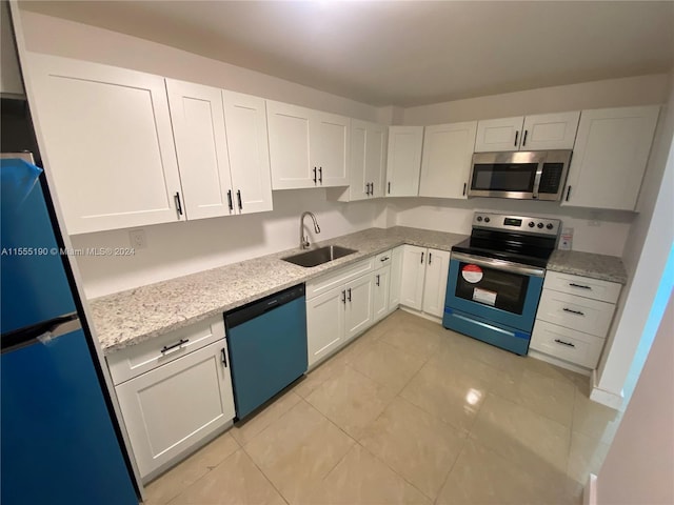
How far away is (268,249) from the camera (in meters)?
2.40

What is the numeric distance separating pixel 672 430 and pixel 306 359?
1862mm

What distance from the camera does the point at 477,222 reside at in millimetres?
2926

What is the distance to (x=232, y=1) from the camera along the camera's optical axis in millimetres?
1232

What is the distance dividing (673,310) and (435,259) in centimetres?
187

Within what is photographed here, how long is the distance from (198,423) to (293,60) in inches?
95.2

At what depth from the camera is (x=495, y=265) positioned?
8.04 ft

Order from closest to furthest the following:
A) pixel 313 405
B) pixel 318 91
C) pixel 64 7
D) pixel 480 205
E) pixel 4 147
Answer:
pixel 4 147 → pixel 64 7 → pixel 313 405 → pixel 318 91 → pixel 480 205

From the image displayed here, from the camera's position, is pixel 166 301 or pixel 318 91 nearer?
pixel 166 301

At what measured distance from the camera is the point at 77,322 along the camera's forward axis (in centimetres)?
103

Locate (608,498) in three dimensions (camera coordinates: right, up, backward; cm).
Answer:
(119, -108, -119)

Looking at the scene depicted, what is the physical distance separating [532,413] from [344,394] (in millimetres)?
1340

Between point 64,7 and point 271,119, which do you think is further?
point 271,119

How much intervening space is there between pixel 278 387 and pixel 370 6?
2.32 metres

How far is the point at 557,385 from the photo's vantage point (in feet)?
7.12

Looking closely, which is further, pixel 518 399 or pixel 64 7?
pixel 518 399

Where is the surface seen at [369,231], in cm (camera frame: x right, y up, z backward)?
(40, 26, -336)

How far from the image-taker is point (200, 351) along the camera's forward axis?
1494mm

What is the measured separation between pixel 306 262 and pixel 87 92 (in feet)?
5.98

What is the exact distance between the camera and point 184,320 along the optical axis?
136cm

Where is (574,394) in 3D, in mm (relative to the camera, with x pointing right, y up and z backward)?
(1841, -1098, -2090)

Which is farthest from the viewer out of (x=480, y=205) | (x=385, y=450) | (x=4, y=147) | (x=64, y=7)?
(x=480, y=205)

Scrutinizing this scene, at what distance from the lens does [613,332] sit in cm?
193
